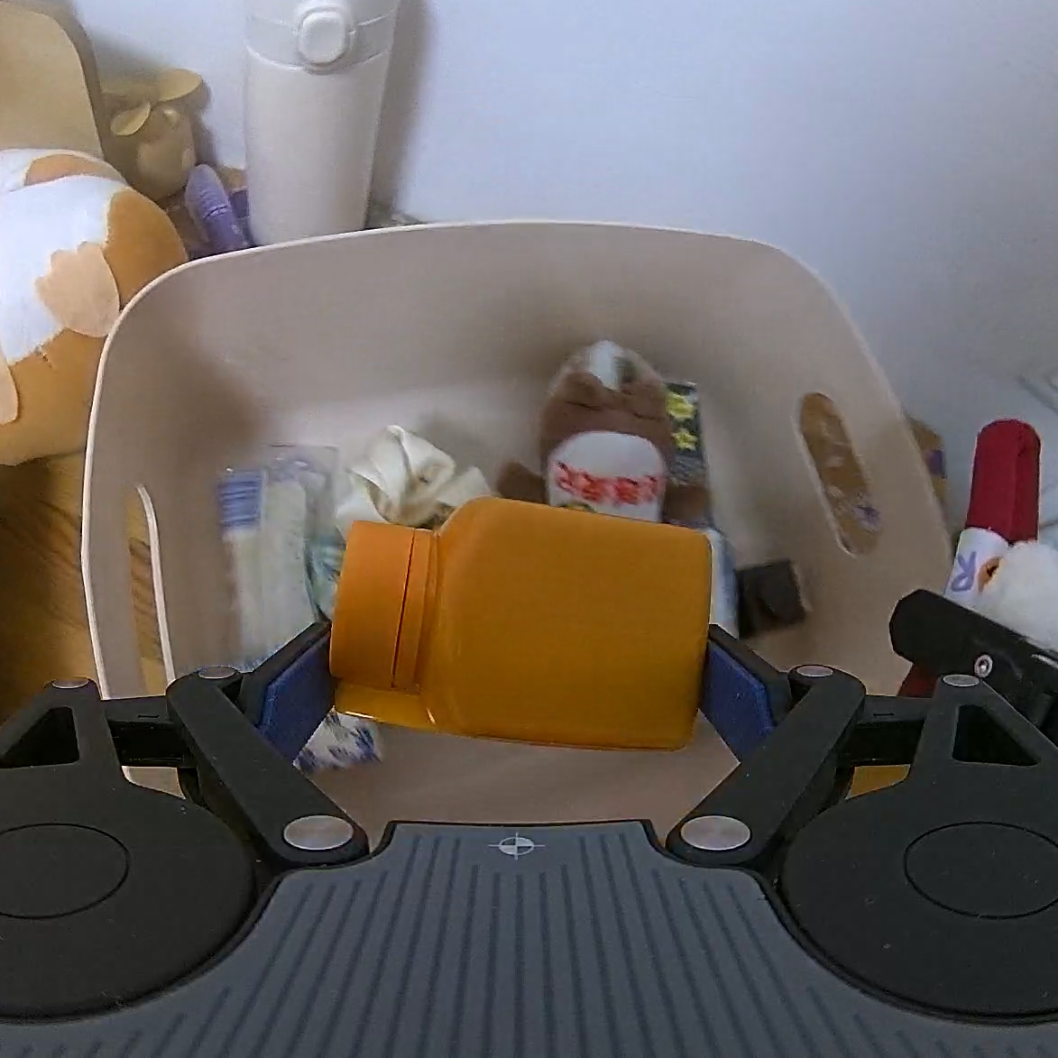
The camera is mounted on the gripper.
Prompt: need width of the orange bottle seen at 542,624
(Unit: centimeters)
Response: Just about 5 cm.

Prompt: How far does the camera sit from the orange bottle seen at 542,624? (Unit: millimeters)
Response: I'd estimate 115 mm.

